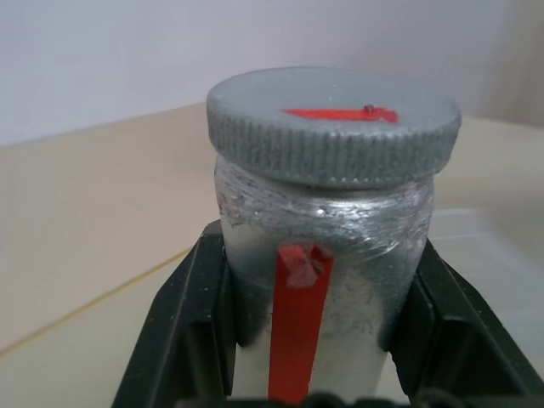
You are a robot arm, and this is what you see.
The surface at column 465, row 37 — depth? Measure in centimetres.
80.1 cm.

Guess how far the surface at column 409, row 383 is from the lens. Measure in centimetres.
6.8 cm.

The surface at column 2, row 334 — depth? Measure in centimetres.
19.8 cm.

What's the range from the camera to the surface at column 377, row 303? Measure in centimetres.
6.3 cm.

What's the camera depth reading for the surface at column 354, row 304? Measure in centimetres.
6.1 cm.

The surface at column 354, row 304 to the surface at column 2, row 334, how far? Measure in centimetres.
23.1 cm.

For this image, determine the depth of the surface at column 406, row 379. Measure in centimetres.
6.9 cm.

